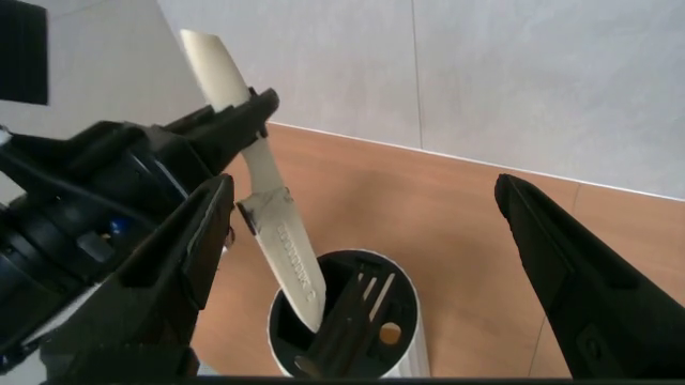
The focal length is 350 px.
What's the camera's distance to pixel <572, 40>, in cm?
I'd say 50.9 centimeters.
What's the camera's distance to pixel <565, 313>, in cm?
I'd say 8.8 centimeters.
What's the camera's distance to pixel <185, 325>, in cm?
I'd say 8.6 centimeters.
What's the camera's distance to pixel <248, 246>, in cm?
I'd say 70.0 centimeters.
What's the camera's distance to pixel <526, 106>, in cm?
I'd say 61.4 centimeters.
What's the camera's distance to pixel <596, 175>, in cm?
I'd say 62.4 centimeters.
